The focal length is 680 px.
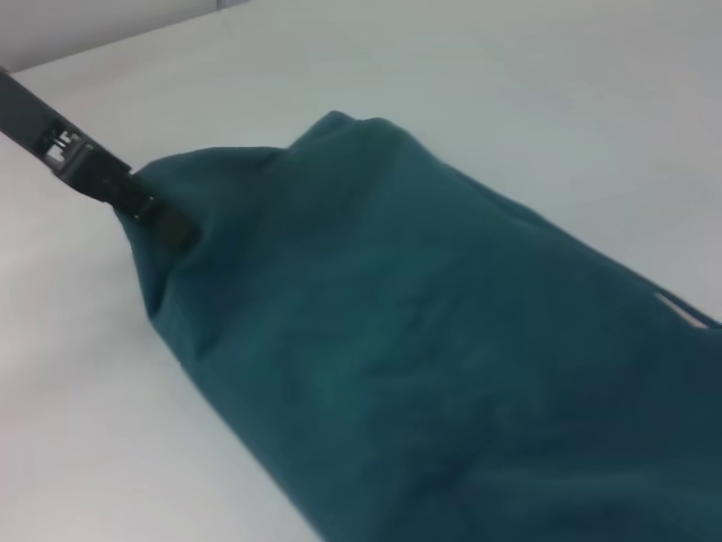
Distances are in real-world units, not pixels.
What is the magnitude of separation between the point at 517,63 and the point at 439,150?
13.6cm

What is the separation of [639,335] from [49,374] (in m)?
0.320

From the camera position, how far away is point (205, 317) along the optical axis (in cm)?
38.8

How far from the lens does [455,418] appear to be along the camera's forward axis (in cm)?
33.2

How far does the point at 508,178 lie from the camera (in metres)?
0.470

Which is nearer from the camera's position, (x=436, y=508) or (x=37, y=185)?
(x=436, y=508)

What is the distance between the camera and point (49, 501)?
0.327m

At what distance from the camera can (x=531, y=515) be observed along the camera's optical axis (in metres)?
0.297

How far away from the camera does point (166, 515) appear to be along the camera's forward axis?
0.317 m

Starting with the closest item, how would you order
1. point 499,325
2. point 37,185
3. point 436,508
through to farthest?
1. point 436,508
2. point 499,325
3. point 37,185

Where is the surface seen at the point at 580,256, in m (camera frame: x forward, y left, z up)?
(0.402, -0.125, 0.010)

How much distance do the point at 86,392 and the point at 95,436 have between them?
0.031m

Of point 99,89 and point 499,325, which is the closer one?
point 499,325

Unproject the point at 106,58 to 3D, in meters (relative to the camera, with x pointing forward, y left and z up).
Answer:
(0.639, 0.242, 0.199)

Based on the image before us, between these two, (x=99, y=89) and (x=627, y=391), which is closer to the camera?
(x=627, y=391)

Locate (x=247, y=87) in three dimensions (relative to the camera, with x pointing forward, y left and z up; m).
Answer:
(0.586, 0.103, 0.159)

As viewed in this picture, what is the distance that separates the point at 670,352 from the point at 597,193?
0.135 meters

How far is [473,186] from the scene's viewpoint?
454 millimetres

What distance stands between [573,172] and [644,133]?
0.227 feet

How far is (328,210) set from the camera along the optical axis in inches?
17.00

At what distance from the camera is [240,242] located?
1.366 feet

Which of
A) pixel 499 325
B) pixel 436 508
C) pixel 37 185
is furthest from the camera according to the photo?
pixel 37 185
